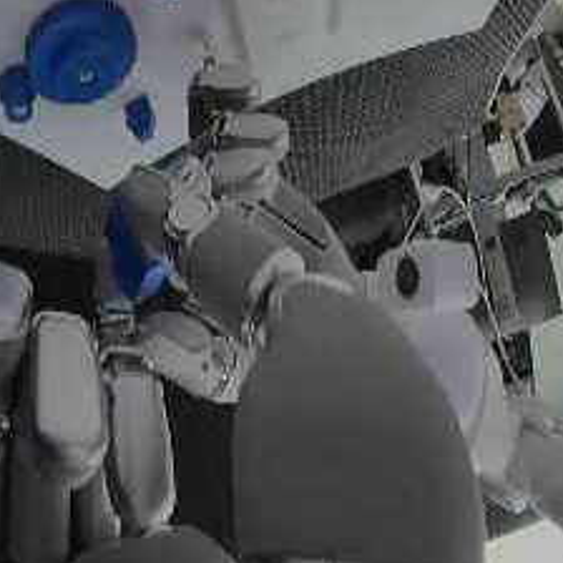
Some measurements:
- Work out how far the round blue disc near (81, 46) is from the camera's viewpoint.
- 0.129 meters
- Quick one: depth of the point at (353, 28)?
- 0.231 meters
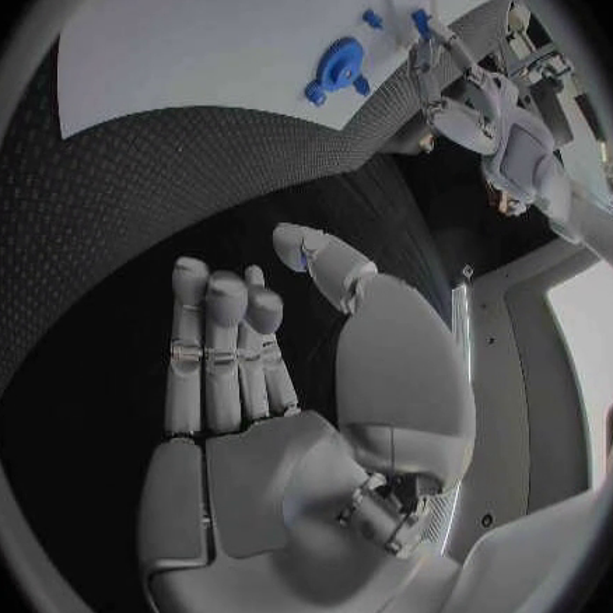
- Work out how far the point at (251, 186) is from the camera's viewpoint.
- 0.286 meters
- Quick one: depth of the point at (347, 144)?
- 0.399 meters
